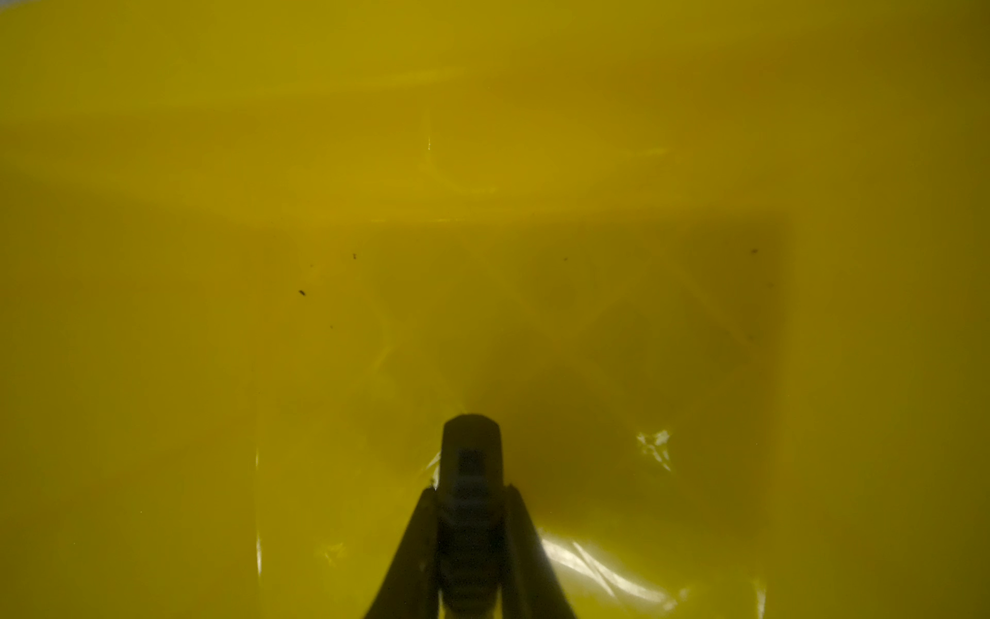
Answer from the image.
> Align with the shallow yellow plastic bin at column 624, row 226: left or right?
right
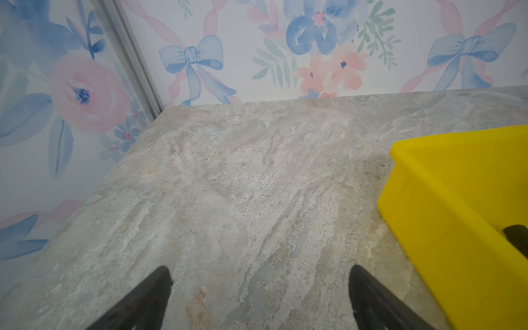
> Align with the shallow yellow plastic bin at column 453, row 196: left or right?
right
